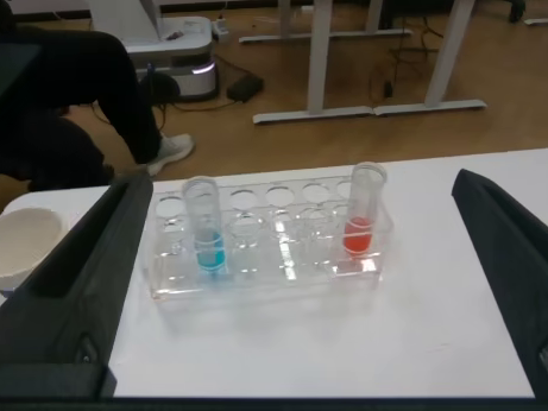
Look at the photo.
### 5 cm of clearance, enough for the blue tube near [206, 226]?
Yes

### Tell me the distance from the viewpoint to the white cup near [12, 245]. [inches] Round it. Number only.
13

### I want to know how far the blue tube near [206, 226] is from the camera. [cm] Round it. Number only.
33

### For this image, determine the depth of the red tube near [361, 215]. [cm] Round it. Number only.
35

